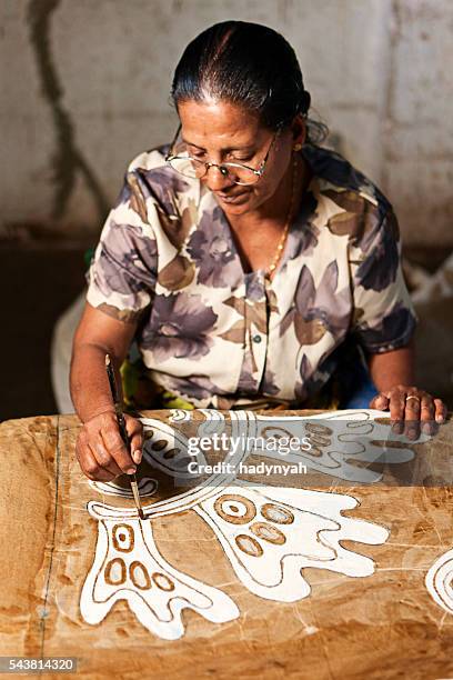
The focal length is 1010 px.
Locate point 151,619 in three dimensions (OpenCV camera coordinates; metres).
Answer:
(-0.09, 0.34, 1.25)

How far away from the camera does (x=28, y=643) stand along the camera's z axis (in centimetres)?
119

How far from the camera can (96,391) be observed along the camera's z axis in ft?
5.66

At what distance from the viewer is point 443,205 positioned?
3.92m

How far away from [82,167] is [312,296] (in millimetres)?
2156

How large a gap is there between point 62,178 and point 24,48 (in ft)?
1.65

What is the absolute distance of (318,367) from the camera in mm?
1977

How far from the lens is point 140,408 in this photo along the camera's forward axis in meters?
2.06

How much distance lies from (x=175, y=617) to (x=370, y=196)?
3.16ft

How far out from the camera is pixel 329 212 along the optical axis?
190 centimetres

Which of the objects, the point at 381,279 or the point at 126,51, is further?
the point at 126,51

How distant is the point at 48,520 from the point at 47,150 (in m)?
2.62

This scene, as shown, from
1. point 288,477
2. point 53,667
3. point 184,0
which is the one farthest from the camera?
point 184,0

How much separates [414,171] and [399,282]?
2.00 metres

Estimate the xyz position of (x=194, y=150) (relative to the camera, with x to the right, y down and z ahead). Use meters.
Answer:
(-0.05, -0.31, 1.67)

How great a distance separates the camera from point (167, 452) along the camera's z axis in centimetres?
157

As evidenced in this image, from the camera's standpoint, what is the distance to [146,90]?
369cm

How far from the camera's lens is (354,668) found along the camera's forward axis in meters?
1.19

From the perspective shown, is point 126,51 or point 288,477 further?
point 126,51

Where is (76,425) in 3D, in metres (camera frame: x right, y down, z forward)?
(-0.24, 0.14, 1.64)

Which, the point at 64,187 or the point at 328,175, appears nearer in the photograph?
the point at 328,175

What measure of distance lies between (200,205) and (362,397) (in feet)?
1.75

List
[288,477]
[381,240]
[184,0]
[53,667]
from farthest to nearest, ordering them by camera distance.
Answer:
[184,0]
[381,240]
[288,477]
[53,667]
